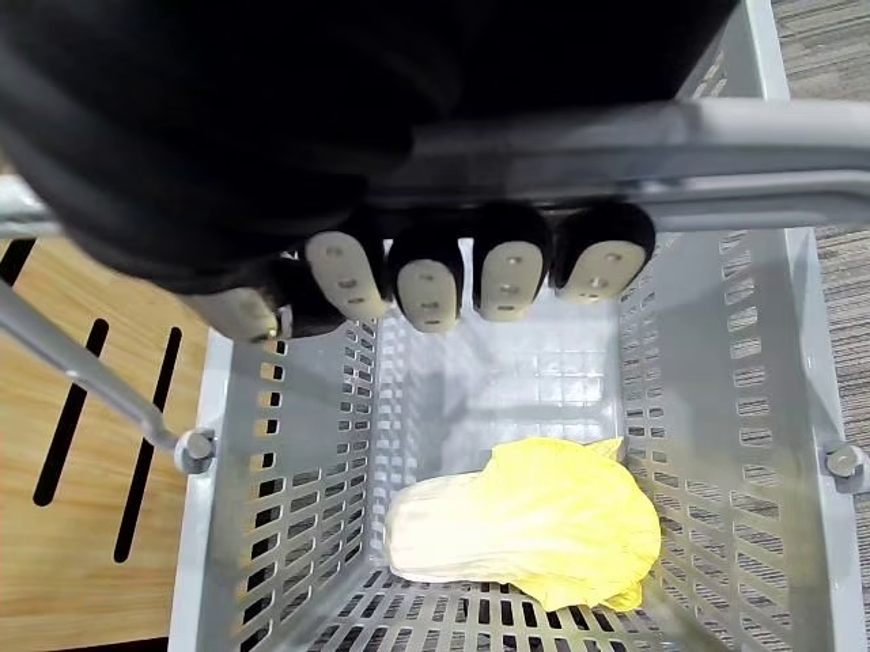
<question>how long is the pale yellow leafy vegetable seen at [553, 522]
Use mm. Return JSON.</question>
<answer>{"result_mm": 186}</answer>
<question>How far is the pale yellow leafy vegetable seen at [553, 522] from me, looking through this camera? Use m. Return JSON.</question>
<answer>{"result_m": 0.27}</answer>
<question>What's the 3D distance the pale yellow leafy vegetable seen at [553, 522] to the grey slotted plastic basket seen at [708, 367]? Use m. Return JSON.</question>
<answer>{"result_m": 0.14}</answer>
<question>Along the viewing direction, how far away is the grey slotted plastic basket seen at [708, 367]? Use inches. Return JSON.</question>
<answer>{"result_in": 8}</answer>
